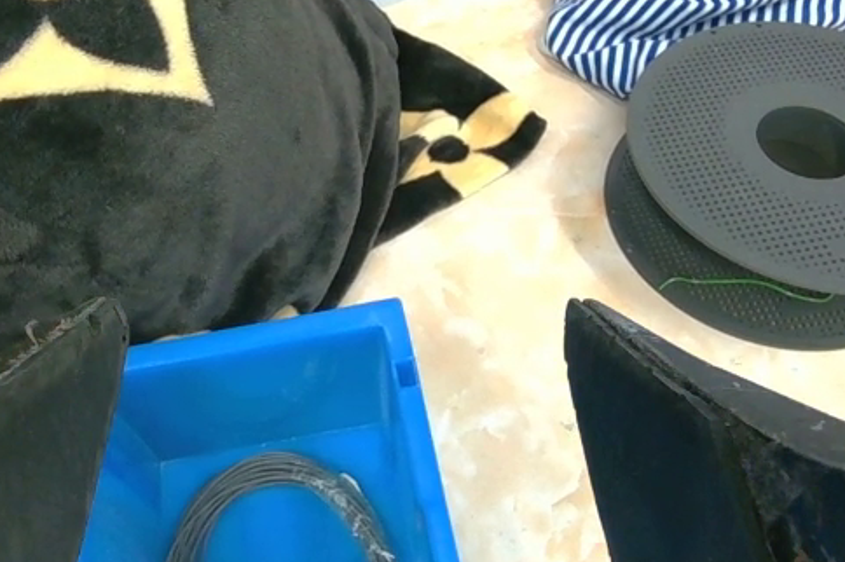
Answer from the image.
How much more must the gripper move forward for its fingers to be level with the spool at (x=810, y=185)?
about 19.6 cm
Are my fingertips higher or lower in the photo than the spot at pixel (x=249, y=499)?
higher
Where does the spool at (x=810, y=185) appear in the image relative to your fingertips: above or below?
above
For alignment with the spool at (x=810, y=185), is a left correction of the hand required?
no
